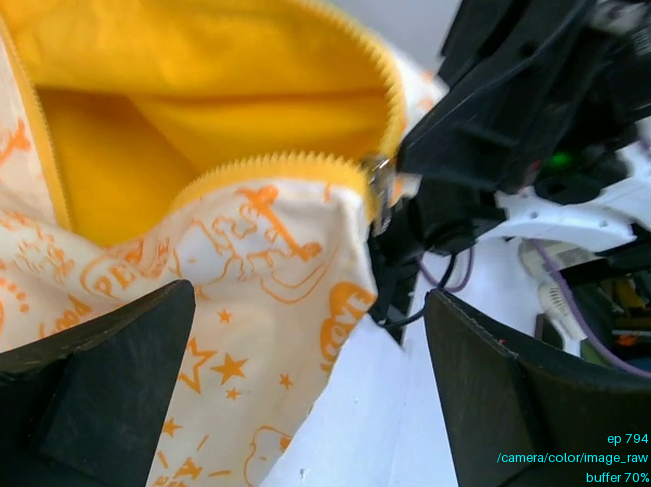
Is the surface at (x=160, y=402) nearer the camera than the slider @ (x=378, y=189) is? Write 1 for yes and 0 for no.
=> 1
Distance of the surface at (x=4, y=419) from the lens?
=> Roughly 6.3 centimeters
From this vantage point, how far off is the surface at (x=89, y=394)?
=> Roughly 8.5 centimeters
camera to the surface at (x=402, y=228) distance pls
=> Roughly 45.8 centimeters
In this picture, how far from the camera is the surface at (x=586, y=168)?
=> Roughly 30.9 centimeters
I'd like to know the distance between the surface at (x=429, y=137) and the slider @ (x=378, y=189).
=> Roughly 3.4 centimeters
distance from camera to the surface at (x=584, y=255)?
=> Roughly 69.9 centimeters
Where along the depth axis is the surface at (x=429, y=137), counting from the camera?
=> Roughly 17.5 centimeters
